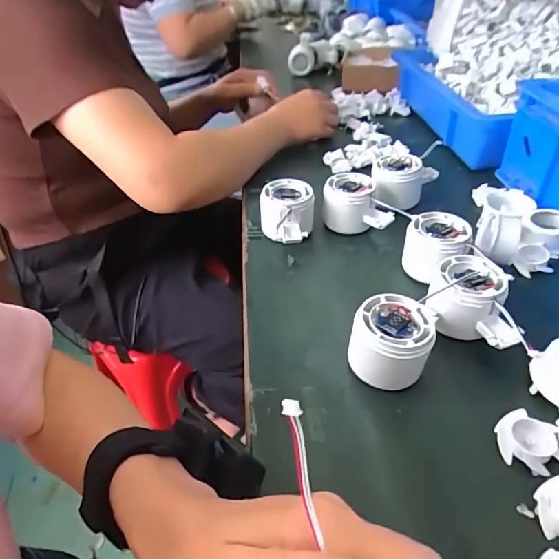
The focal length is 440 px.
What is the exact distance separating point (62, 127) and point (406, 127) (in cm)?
53.8

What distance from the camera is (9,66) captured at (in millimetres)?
468

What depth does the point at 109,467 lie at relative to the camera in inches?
9.10

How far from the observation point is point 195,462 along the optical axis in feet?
0.829

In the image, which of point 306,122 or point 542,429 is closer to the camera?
point 542,429

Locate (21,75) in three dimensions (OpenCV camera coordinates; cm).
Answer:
(-28.0, -22.1, 47.2)

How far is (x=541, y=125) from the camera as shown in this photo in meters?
0.495

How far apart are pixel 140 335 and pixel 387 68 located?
26.95 inches

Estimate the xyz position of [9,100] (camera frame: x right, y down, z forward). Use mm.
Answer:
(-313, -207, 504)

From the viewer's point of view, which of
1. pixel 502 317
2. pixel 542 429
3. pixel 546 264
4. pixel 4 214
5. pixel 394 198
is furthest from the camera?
pixel 4 214

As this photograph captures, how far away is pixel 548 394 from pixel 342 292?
22.2 centimetres

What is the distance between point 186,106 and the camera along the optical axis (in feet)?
2.575

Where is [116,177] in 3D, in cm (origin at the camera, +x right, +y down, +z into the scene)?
(-19.1, -12.0, 51.0)

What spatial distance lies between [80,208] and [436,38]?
0.728 m

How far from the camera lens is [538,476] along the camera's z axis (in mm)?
277

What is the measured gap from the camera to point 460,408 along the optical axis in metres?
0.325

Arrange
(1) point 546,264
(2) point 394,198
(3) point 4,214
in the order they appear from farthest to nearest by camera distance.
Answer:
(3) point 4,214, (2) point 394,198, (1) point 546,264

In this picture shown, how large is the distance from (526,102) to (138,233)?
0.571 metres

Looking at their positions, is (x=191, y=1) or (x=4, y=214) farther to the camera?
(x=191, y=1)

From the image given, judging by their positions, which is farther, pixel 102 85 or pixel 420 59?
pixel 420 59

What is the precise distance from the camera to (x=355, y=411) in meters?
0.319

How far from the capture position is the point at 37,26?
47.0cm

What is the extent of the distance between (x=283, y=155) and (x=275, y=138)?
3.1cm
